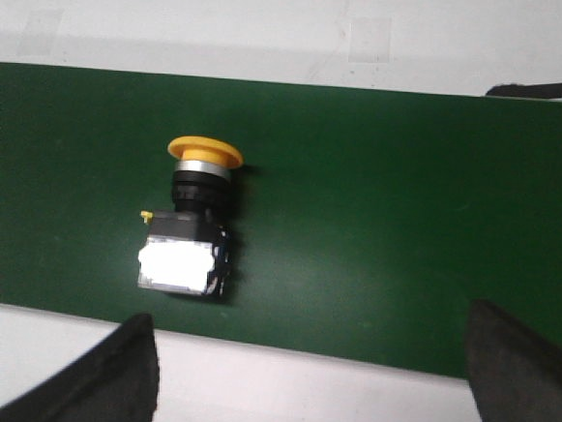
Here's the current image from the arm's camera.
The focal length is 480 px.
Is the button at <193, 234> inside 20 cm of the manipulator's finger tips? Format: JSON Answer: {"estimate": true}
